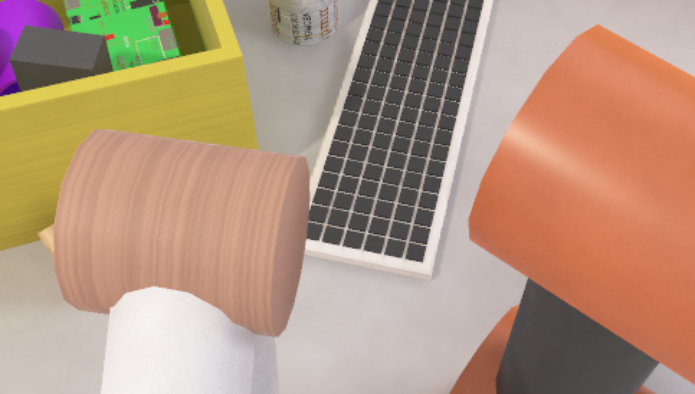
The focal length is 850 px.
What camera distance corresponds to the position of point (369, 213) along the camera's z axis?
78.0 centimetres

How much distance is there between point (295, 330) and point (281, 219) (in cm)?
45.5

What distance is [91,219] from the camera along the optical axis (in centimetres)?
29.5

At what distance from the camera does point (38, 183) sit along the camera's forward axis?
72.7 cm

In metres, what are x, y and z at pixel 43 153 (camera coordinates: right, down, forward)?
(-0.236, -0.033, 0.700)

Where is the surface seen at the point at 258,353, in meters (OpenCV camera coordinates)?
(-0.037, 0.065, 0.358)

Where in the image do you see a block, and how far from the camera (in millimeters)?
[58, 56], 695 millimeters

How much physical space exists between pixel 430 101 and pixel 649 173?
1.829 ft

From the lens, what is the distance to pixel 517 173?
1.059ft

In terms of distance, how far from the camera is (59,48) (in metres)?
0.701

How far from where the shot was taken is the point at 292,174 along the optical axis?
0.997 feet

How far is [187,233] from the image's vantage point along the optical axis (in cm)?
29.2

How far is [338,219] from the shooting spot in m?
0.776

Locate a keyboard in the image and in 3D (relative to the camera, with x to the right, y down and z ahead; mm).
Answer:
[403, 108], at (56, -87, 847)
